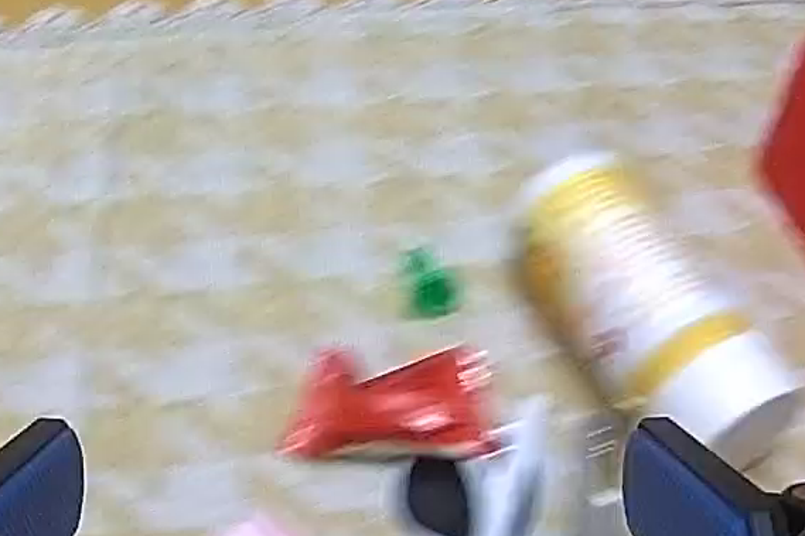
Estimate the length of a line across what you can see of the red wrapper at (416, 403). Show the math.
Physical size ≈ 5.3 cm
Edge pixels: (300, 403), (484, 403)
Apparent size = 484 - 300 = 184 px
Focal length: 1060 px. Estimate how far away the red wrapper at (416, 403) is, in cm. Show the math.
Depth = focal length · physical size / apparent size = 1060 · 5.3 / 184 = 30.5 cm
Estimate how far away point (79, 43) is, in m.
0.435
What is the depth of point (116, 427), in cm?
30.1
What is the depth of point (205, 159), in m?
0.388
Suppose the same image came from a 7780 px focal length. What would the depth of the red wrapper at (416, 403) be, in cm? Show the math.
Depth = focal length · physical size / apparent size = 7780 · 5.3 / 184 = 224.1 cm
